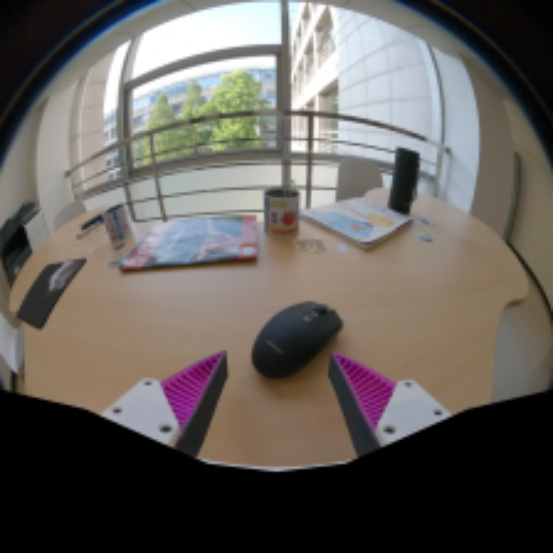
Input: camera to the spot at pixel (332,109) distance pls
(A) 817.8 centimetres
(B) 240.6 centimetres
(C) 130.5 centimetres
(D) 443.6 centimetres
Output: C
Input: Would you say the spot at pixel (270,457) lies more than 7 centimetres from where the camera is?
(A) Yes
(B) No
Output: A
Input: How far away from the viewer does the spot at pixel (309,203) sit?
(A) 171.6 centimetres
(B) 603.3 centimetres
(C) 321.8 centimetres
Output: A
